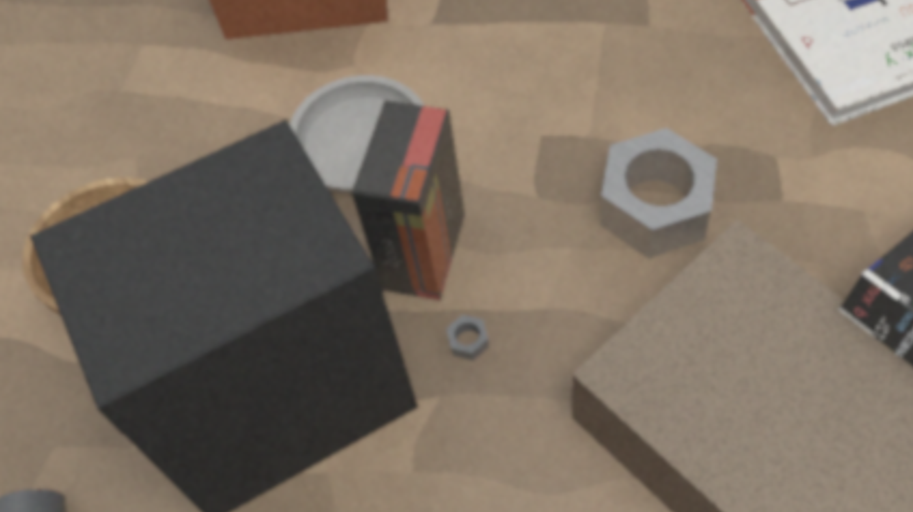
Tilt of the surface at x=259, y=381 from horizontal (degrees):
90°
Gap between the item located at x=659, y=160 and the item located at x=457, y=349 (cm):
6 centimetres
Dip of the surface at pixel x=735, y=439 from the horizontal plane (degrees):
0°
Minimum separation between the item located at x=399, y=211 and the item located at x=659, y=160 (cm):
5 centimetres
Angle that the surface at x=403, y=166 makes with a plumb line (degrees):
90°
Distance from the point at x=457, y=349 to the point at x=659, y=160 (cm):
10 centimetres
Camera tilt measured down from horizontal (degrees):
59°
